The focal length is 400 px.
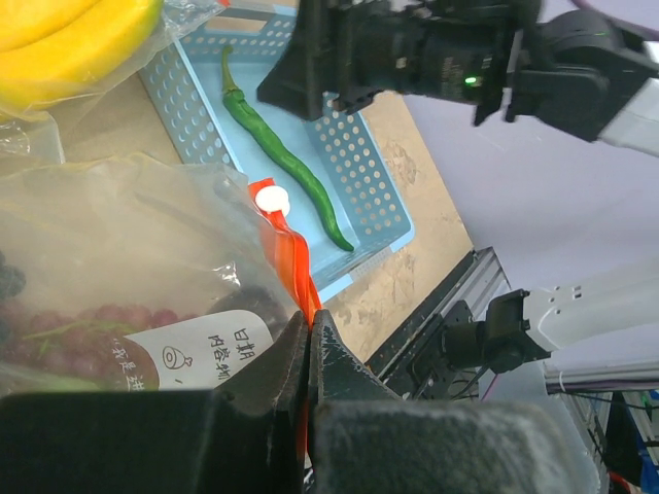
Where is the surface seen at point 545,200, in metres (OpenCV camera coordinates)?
(0.377, -0.090, 0.713)

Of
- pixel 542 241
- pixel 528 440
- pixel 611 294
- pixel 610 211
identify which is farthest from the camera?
pixel 542 241

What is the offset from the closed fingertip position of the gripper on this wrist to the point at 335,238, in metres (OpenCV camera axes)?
(0.009, -0.040, 0.346)

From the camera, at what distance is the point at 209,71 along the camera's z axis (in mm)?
439

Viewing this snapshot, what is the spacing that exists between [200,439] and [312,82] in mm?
332

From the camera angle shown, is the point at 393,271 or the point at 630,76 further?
the point at 393,271

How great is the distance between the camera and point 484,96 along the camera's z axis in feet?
0.949

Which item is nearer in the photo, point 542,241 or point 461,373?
point 461,373

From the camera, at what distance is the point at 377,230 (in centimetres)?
50.8

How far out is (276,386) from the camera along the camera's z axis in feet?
0.261

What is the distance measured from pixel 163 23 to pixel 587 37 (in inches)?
11.83

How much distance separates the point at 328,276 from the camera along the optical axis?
0.407 metres

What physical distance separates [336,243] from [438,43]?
10.54 inches

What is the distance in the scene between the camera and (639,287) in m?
0.398

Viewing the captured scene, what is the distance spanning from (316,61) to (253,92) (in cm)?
18.8

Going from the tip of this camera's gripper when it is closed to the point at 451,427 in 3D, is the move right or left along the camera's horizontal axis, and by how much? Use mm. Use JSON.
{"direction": "right", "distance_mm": 17}

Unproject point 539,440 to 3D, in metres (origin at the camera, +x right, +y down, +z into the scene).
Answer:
(0.016, 0.015, 0.030)

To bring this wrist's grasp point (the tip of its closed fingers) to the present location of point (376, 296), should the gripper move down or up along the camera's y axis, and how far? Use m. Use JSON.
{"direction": "down", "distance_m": 0.037}

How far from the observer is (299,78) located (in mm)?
341

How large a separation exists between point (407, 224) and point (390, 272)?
0.351 ft

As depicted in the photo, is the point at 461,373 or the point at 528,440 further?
the point at 461,373

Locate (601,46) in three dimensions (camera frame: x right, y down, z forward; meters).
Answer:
(0.166, -0.127, 0.246)

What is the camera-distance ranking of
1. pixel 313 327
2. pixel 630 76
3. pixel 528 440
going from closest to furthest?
pixel 528 440 < pixel 313 327 < pixel 630 76

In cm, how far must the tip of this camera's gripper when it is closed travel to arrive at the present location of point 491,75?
22.9

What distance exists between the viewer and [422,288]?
2.019ft

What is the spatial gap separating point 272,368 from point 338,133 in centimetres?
44.4

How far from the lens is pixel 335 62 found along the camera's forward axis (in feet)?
1.061
